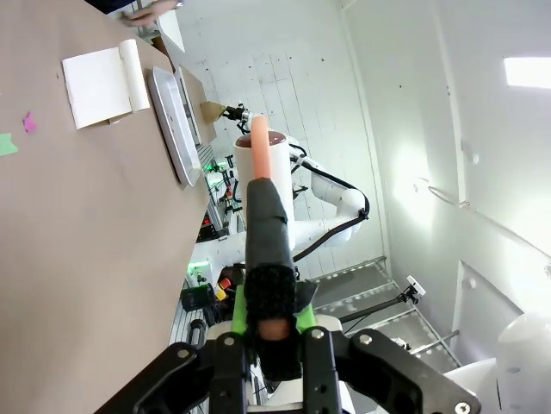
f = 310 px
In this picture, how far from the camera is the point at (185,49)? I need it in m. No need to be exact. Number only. 3.58
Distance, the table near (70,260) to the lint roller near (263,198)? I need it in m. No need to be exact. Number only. 0.25
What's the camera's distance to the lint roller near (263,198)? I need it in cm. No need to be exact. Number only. 15
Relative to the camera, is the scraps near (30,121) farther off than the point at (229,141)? no
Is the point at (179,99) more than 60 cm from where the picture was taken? yes
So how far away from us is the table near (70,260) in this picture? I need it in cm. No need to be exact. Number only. 27
